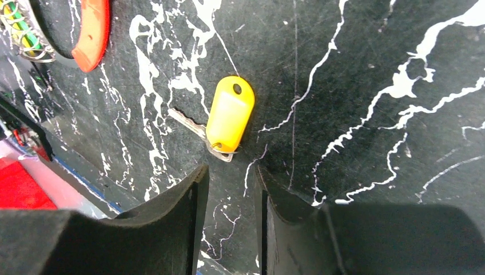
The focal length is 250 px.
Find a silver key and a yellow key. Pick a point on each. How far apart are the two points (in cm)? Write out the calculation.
Silver key: pixel (197, 128), depth ≈ 16.0 cm
Yellow key: pixel (233, 103), depth ≈ 12.8 cm
Offset across the image ≈ 2.7 cm
Depth offset = 16.0 - 12.8 = 3.2 cm
Distance = √(offset across the image² + depth offset²) = √(2.7² + 3.2²) = 4.2 cm
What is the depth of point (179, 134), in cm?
17.5
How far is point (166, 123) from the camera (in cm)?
17.7
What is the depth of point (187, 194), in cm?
10.1
